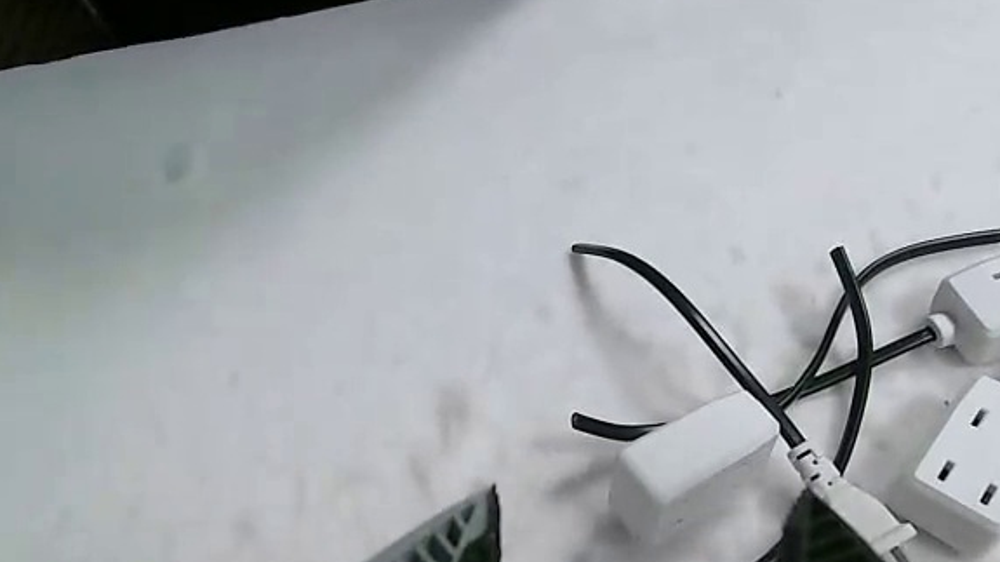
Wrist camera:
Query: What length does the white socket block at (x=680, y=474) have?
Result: 0.048 m
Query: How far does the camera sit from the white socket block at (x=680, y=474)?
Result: 0.195 m
